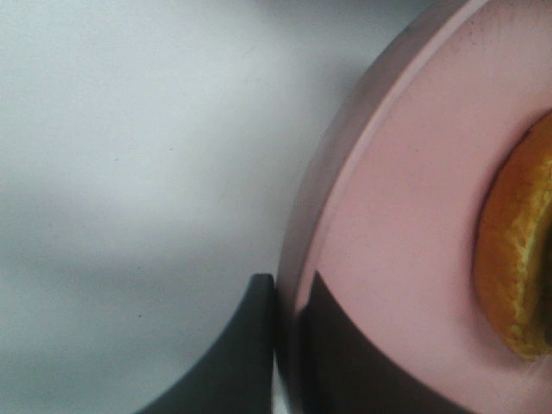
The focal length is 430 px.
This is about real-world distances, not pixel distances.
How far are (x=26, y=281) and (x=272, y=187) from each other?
11.5 cm

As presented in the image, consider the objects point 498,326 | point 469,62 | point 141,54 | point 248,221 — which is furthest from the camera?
point 248,221

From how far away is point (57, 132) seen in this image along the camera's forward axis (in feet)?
0.548

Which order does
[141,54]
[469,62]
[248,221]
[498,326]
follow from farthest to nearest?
[248,221] → [141,54] → [498,326] → [469,62]

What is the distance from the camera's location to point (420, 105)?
0.386 feet

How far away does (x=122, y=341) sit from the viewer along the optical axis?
0.654ft

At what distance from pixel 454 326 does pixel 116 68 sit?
159 mm

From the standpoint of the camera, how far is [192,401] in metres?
0.061

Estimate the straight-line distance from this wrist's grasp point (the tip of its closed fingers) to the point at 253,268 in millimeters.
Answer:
107

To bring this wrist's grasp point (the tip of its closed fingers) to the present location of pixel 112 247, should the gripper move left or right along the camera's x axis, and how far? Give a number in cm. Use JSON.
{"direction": "left", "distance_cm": 7.0}

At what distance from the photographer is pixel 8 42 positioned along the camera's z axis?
0.154m

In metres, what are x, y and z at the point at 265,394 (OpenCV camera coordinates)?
(-0.002, 0.030, 0.065)

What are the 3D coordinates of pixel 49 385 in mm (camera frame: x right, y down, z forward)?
(-97, 84, 187)

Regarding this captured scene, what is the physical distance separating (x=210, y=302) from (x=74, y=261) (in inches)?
2.71

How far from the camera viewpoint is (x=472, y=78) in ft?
0.400

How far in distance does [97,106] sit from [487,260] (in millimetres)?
154

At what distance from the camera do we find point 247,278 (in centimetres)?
22.6

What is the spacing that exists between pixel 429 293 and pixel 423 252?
15 millimetres

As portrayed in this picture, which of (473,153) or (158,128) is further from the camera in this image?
(158,128)

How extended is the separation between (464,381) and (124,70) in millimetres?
172

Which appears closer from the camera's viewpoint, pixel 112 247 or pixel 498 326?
pixel 498 326

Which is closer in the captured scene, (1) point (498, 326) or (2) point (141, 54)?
(1) point (498, 326)

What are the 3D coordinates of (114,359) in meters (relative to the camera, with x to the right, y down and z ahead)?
(-0.074, 0.077, 0.199)

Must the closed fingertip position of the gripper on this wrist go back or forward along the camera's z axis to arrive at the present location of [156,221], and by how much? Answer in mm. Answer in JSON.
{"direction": "forward", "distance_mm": 73}

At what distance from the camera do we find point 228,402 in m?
0.061

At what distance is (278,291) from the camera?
102 millimetres

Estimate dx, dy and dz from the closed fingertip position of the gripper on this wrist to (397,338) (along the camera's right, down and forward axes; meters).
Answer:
(0.038, 0.015, 0.017)
